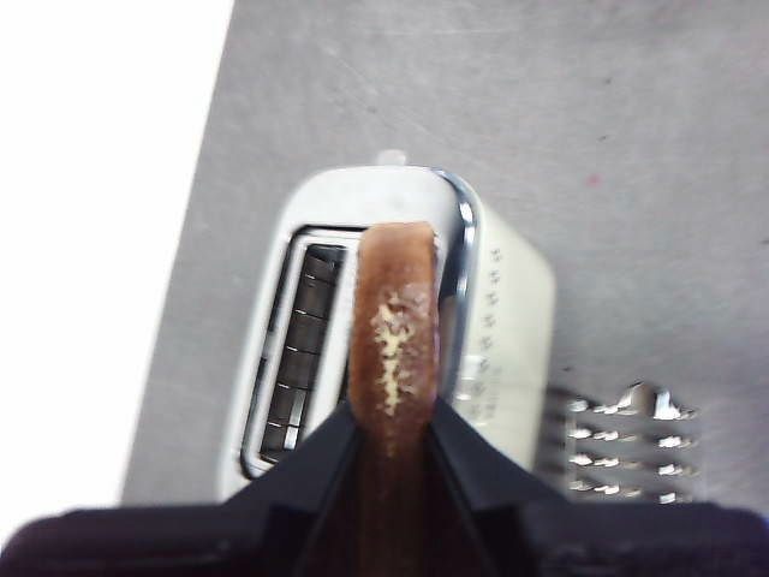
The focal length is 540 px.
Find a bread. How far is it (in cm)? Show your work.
Position in the image: (393, 339)
Edge pixels: (349, 398), (434, 398)
Size in the image = 434 - 349 = 85 px
Actual size: about 1.6 cm
Depth = focal length * actual size / size in the image = 540 * 1.6 / 85 = 10.2 cm
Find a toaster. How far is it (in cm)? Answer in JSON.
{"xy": [495, 281], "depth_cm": 32.7}
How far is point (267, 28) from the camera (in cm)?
73.3
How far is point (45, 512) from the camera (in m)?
0.608
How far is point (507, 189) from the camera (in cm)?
49.3
